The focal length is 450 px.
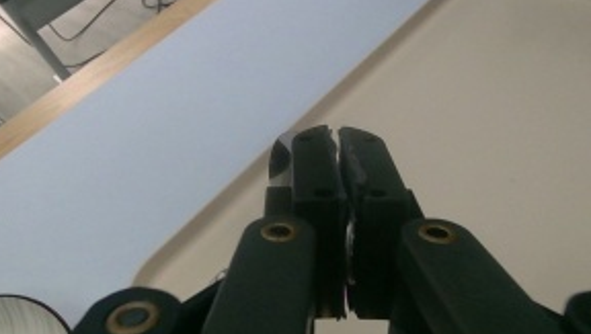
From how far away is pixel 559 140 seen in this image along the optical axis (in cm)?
24.9

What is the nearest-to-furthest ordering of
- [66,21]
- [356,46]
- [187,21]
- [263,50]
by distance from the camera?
[356,46] → [263,50] → [187,21] → [66,21]

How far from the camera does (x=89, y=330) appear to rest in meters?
0.058

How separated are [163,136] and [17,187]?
0.128m

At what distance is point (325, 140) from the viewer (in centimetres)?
11.8

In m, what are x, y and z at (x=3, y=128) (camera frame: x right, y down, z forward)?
(-0.311, -0.041, 0.478)

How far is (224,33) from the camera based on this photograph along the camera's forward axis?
0.435 meters

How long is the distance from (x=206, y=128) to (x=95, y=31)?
212.8 cm

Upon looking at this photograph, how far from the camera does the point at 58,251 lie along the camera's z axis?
1.000ft

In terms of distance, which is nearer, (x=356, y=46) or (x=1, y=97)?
(x=356, y=46)

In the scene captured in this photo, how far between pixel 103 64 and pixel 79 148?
0.166m

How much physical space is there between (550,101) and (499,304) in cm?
25.2

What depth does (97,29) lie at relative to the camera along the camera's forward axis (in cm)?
217.8

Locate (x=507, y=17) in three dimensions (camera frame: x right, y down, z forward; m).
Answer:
(0.159, -0.112, 0.331)

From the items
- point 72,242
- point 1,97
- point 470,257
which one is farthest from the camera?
point 1,97

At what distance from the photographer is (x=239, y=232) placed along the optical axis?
26.8 centimetres

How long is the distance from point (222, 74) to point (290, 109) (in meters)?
0.090

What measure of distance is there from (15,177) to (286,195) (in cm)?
36.5

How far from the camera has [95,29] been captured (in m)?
2.187

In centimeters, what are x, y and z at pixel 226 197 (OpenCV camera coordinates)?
(-4.3, 2.0, 28.2)

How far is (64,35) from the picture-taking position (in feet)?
7.308

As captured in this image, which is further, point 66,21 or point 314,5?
point 66,21

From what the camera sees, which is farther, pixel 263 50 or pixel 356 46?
pixel 263 50
